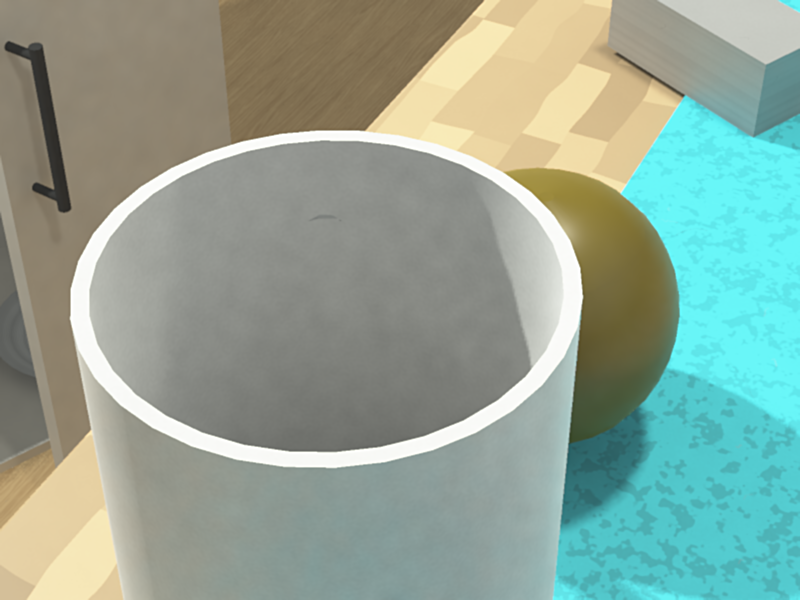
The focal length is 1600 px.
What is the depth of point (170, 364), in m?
0.312
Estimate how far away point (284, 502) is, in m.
0.242
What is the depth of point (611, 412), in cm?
36.3
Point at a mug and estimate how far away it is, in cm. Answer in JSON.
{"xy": [330, 354], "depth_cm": 33.4}
